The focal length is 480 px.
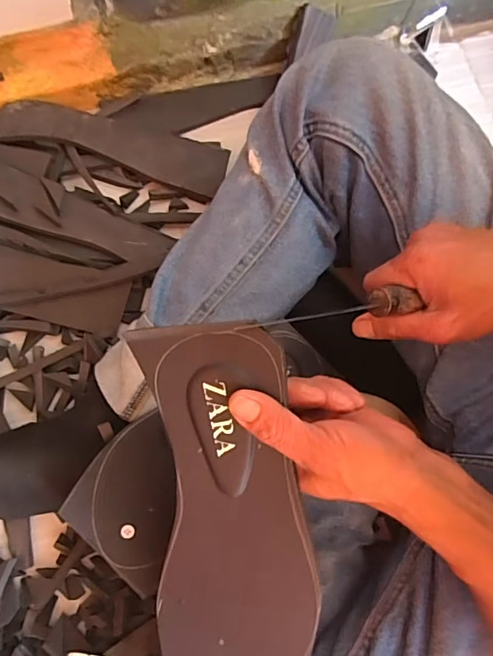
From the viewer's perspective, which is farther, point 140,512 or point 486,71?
point 486,71

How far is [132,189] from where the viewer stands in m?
0.553

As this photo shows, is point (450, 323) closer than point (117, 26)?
Yes

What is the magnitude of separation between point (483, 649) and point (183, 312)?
33.2cm

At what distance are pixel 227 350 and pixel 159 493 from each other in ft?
0.585

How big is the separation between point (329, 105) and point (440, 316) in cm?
18.6

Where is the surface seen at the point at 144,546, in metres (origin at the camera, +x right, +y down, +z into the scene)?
(-0.084, 0.179, 0.364)

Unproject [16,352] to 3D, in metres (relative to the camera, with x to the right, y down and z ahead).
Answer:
(-0.238, 0.027, 0.477)

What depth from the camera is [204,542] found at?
1.012ft

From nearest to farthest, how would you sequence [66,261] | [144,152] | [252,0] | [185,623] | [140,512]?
1. [185,623]
2. [140,512]
3. [66,261]
4. [144,152]
5. [252,0]

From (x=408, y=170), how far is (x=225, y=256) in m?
0.151

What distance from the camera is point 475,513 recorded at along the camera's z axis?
0.272 meters

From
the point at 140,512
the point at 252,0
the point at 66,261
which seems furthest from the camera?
the point at 252,0

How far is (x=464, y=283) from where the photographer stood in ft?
1.010

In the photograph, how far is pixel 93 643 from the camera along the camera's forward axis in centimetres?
37.6

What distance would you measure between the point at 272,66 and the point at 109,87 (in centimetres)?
19.7

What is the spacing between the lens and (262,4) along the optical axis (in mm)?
606

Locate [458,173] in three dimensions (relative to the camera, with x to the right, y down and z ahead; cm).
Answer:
(15.7, -11.2, 39.2)

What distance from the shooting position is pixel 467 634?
31.5cm

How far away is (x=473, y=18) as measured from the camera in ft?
2.206

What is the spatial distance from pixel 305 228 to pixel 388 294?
4.78 inches

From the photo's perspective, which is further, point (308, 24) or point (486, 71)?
point (486, 71)

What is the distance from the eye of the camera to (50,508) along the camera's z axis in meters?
0.402
